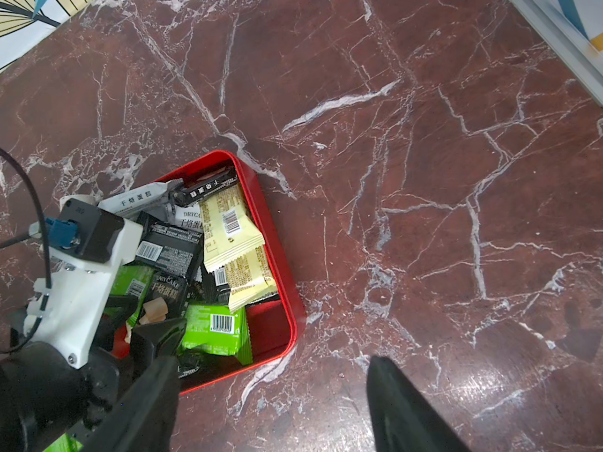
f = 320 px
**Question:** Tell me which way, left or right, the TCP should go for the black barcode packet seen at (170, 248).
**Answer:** left

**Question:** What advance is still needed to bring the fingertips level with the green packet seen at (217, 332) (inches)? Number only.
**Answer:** 5.9

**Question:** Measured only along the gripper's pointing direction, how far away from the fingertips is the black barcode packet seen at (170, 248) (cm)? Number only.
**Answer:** 19.1

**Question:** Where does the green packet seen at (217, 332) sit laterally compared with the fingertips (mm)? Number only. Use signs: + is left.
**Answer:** +52

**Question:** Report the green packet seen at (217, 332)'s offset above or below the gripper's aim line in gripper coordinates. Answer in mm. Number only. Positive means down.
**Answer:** +156

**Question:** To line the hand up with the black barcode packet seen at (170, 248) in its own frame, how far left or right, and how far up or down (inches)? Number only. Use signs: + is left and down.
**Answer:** [+3.9, +3.8]

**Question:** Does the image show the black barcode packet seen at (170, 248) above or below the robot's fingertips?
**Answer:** above

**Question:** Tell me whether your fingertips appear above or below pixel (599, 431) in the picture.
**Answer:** above

